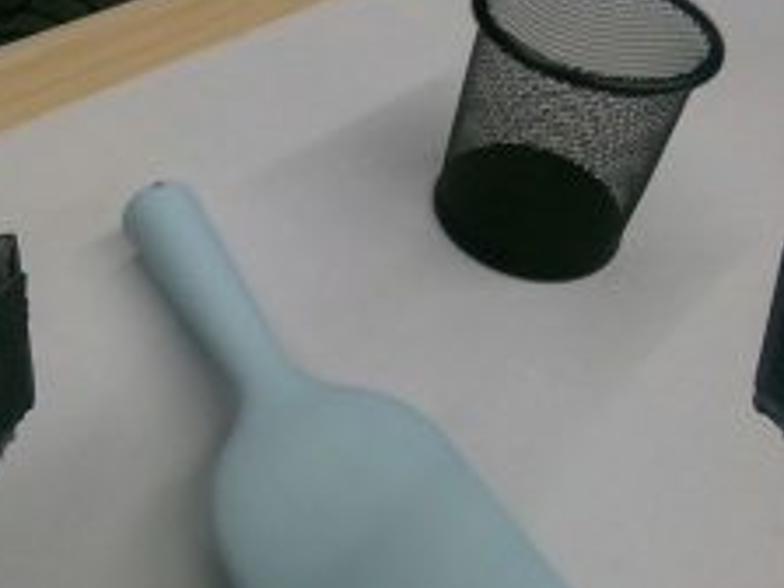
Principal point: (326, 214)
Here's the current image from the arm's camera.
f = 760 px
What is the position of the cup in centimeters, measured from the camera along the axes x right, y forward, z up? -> [11.3, 31.5, 6.8]
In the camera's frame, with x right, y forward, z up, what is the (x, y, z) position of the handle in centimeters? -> [-5.0, 27.0, -1.4]
